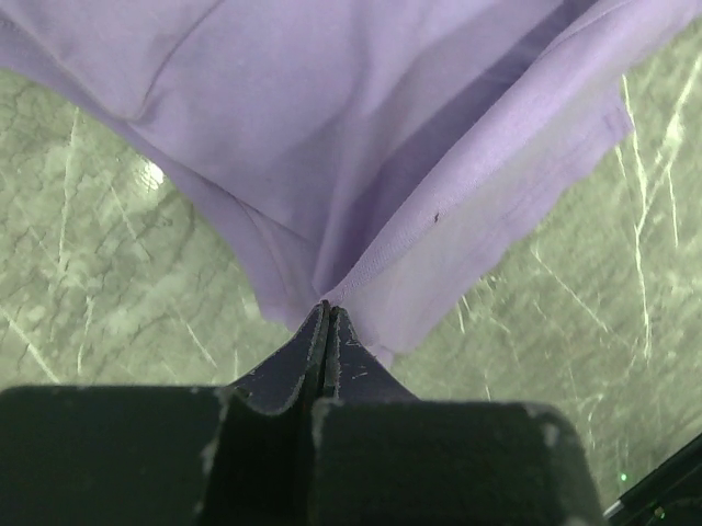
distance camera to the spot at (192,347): 239 mm
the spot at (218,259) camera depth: 225 mm
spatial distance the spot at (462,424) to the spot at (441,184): 186 mm
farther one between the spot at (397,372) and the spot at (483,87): the spot at (397,372)
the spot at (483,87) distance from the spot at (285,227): 126 mm
